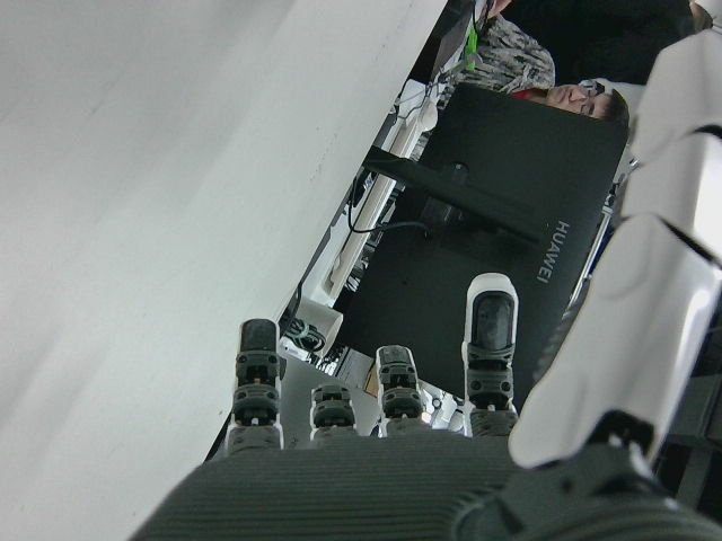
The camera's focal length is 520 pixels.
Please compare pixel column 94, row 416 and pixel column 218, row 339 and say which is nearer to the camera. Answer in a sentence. Pixel column 94, row 416 is in front.
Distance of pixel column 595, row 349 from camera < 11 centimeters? Yes.
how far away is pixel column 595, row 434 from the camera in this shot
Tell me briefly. About 7.7 centimeters from the camera.
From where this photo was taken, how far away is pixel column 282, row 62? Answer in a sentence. Its depth is about 31.6 centimeters.
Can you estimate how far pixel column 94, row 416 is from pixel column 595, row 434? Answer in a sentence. They're about 28.4 centimeters apart.
